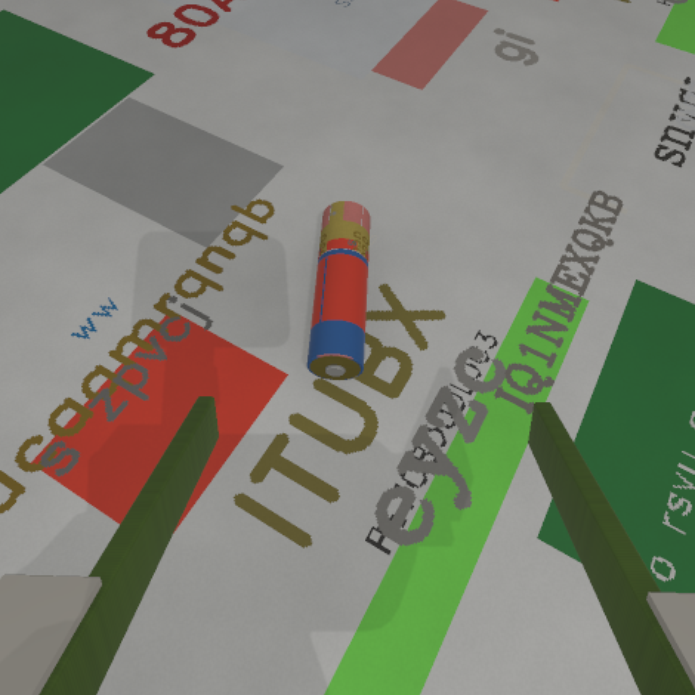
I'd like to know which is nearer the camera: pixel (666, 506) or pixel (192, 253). pixel (666, 506)
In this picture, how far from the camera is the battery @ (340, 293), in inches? 6.9 inches
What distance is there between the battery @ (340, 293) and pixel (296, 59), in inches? 6.2 inches
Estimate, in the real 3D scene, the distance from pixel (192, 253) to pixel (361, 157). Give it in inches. 3.4 inches
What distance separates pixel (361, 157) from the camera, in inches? 9.1 inches
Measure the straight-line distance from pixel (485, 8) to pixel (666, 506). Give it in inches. 10.7 inches
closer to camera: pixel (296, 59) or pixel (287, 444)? pixel (287, 444)
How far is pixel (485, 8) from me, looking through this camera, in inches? 11.5 inches
